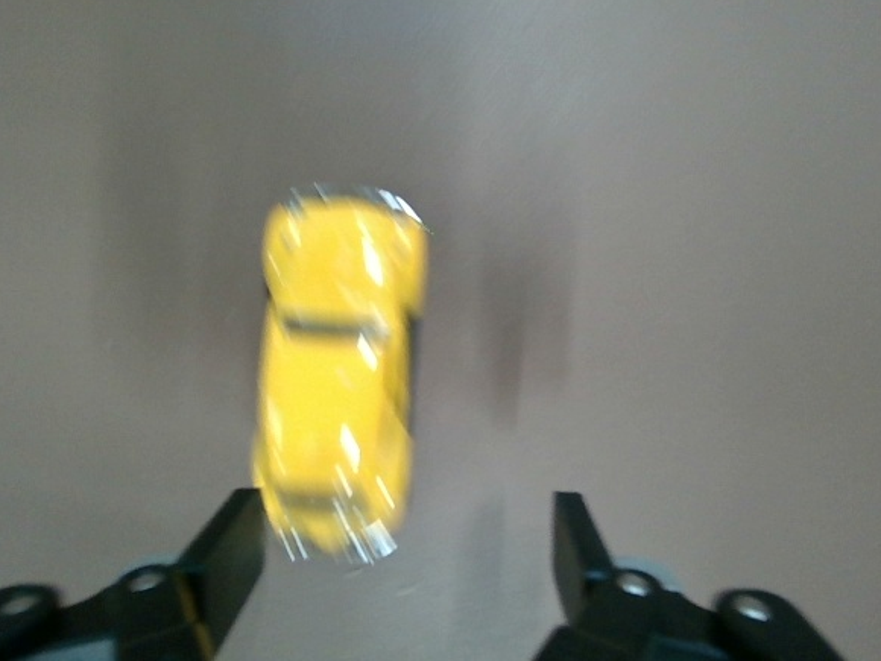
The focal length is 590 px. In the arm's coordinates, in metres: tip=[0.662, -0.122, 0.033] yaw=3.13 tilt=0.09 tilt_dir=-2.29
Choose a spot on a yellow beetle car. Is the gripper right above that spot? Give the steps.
Yellow beetle car: pixel (345, 249)
Spot straight below the gripper: (412, 472)
Offset right in the picture ≈ -0.016 m
Offset up in the picture ≈ 0.073 m
Picture right, in the arm's axes = (cos(yaw), sin(yaw)) = (cos(3.13), sin(3.13)) = (-1.000, 0.012)
Picture up, in the arm's axes = (-sin(yaw), cos(yaw)) = (-0.012, -1.000)
Move = offset right * picture right + offset up * picture up = -0.016 * (-1.000, 0.012) + 0.073 * (-0.012, -1.000) = (0.015, -0.073) m
Goal = tip + move = (0.662, -0.122) + (0.015, -0.073) = (0.677, -0.195) m
Length of the move = sqrt(0.015^2 + (-0.073)^2) = 0.075 m
Lined up (within 0.02 m)? 0.075 >= 0.02, so no
